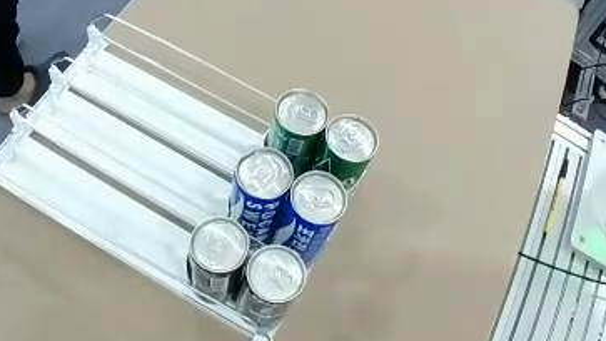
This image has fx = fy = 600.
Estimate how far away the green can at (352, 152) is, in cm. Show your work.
Physical size ≈ 4.8 cm
Edge pixels: (325, 136), (369, 162)
Apparent size = √((369 − 325)² + (162 − 136)²) = 51 px
Depth = focal length × physical size ÷ apparent size = 600 × 4.8 ÷ 51 = 56.5 cm
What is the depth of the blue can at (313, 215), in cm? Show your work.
Physical size ≈ 4.7 cm
Edge pixels: (287, 199), (332, 227)
Apparent size = √((332 − 287)² + (227 − 199)²) = 53 px
Depth = focal length × physical size ÷ apparent size = 600 × 4.7 ÷ 53 = 53.2 cm
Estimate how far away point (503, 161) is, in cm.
73.2
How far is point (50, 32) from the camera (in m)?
1.865
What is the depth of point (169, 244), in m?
0.638
